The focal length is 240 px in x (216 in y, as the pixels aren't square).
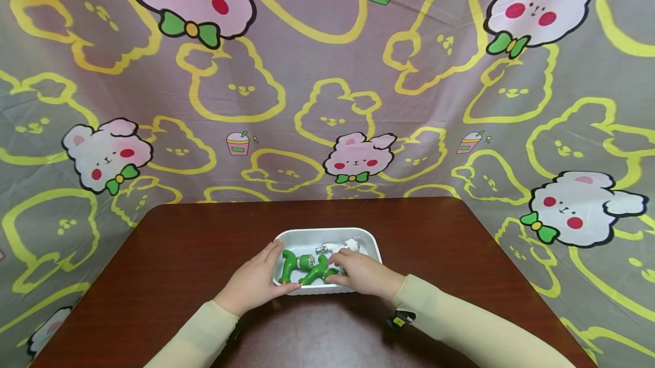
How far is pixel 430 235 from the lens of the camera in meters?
0.683

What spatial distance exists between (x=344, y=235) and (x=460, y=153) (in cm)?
42.6

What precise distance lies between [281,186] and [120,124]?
41.6cm

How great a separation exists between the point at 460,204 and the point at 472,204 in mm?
49

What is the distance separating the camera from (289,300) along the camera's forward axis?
0.520 metres

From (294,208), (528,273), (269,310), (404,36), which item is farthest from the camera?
(294,208)

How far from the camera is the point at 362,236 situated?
61.8cm

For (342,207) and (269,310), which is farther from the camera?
(342,207)

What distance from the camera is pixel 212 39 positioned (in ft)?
1.459

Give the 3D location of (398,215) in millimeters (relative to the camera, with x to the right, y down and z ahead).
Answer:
(222, 109, 752)

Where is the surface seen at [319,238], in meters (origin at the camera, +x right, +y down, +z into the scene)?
(-0.021, 0.157, 0.632)

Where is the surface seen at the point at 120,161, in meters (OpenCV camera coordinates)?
(-0.522, -0.062, 0.606)

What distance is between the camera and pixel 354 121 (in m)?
0.573

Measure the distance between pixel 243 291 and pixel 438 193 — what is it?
2.264 ft

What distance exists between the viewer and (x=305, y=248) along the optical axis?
61.5 centimetres

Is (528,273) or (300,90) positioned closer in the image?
(300,90)

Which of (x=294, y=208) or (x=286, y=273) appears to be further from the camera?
(x=294, y=208)

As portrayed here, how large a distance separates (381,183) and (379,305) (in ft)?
1.217

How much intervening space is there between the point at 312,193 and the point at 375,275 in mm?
386

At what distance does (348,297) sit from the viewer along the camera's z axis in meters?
0.531

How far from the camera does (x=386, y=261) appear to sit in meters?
0.609

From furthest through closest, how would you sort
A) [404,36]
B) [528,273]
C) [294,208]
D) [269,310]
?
[294,208], [528,273], [269,310], [404,36]

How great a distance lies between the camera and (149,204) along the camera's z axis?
72.3cm
